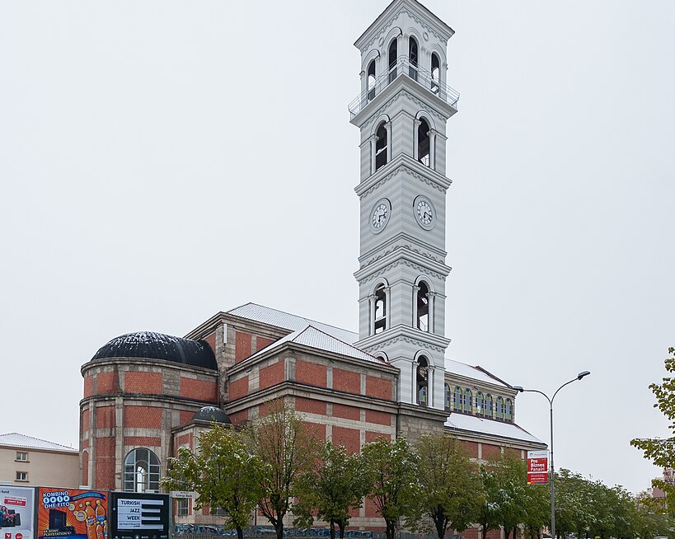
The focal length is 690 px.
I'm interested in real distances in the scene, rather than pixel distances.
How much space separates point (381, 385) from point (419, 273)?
13015mm

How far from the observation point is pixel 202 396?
62.9 meters

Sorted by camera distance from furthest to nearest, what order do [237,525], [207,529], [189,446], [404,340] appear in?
1. [404,340]
2. [189,446]
3. [207,529]
4. [237,525]

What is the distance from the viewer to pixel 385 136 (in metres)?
75.0

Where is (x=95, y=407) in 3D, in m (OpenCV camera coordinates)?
(-21.10, 12.01, 59.08)

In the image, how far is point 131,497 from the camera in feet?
130

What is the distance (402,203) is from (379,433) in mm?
22986

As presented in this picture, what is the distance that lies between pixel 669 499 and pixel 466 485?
30.5 metres

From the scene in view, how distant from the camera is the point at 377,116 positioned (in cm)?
7543

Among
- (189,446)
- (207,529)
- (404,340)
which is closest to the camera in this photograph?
(207,529)

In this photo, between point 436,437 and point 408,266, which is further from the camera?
point 408,266

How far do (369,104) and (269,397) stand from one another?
36.1 meters

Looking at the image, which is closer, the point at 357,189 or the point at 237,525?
the point at 237,525

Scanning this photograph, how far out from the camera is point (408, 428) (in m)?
61.1

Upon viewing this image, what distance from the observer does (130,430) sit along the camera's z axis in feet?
191

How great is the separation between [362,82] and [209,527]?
52.2m

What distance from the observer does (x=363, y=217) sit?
7429 cm

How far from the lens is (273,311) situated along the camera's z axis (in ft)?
243

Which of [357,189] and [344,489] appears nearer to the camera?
[344,489]

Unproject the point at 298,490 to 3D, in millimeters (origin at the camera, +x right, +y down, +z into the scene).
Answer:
(-2191, 12509, 38451)

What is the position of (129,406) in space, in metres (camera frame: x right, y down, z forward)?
(-18.02, 11.90, 58.93)

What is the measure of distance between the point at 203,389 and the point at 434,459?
23935 mm

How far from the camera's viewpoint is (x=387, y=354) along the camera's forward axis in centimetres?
6624
